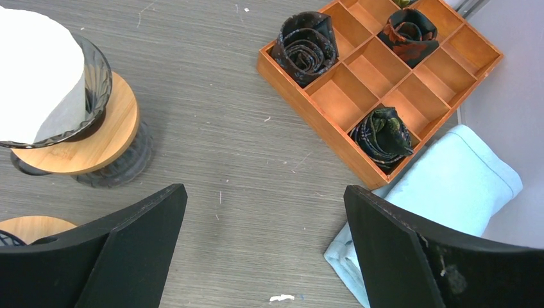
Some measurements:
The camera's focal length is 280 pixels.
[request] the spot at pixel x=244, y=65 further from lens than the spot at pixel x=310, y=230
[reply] yes
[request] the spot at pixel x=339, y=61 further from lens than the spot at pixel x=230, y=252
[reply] yes
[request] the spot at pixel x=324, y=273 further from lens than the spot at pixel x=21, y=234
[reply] yes
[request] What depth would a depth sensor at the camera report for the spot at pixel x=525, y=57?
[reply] 44.0 cm
